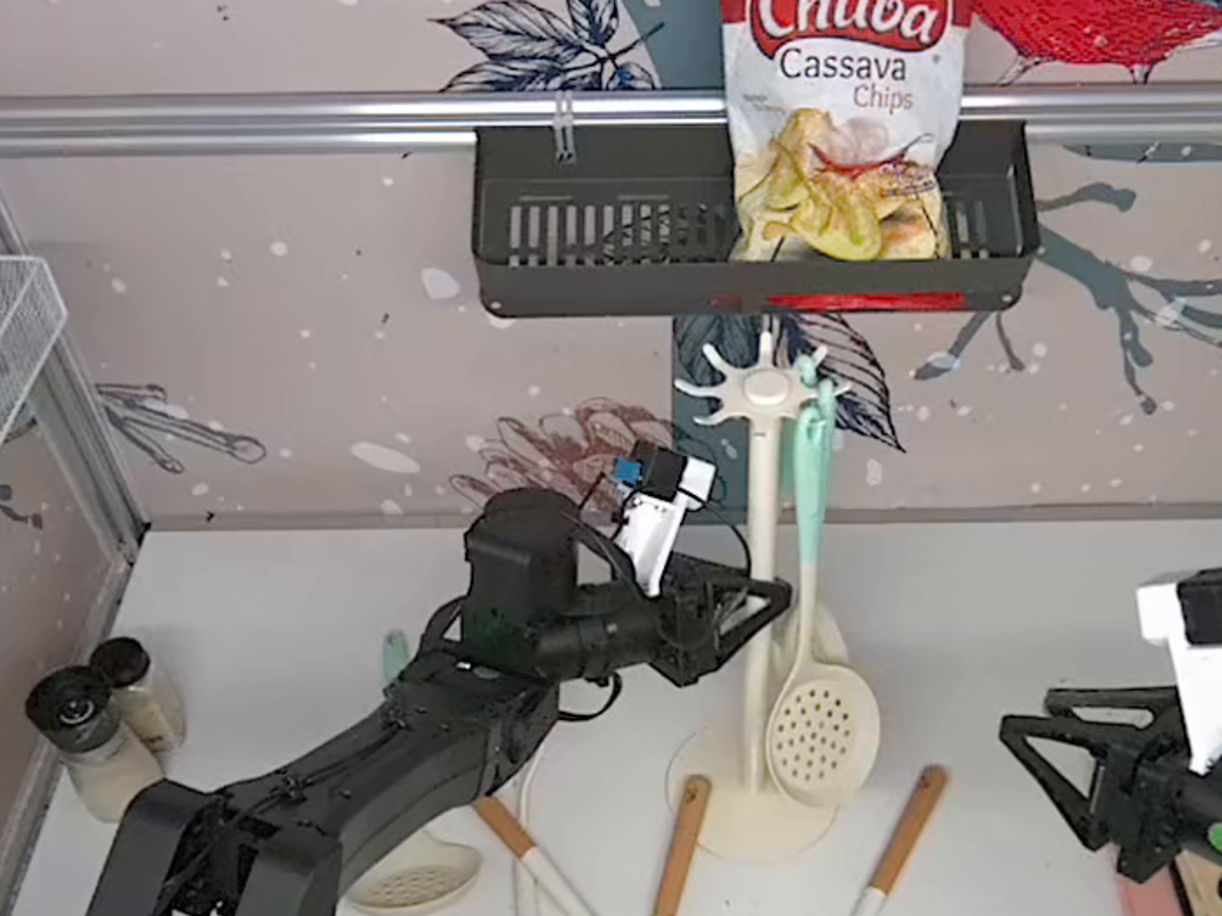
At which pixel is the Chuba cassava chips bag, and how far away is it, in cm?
(848, 28), 83.0 cm
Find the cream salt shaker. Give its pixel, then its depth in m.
(152, 722), 1.027 m
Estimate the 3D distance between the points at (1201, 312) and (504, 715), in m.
0.80
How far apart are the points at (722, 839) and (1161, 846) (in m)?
0.44
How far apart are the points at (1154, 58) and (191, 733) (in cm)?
93.8
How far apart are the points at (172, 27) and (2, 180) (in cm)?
20.4
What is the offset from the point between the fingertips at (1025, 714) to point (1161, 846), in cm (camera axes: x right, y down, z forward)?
4.5, 5.9, -7.4
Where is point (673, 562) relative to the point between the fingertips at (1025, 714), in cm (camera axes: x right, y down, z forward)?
-18.9, -8.7, 11.0
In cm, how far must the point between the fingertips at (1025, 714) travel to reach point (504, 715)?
28.3
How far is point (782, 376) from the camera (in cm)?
74.6
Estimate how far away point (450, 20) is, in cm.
92.8
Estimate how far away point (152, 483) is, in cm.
124.3
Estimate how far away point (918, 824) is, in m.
1.00
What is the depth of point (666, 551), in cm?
79.7
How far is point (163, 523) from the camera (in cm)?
127.1
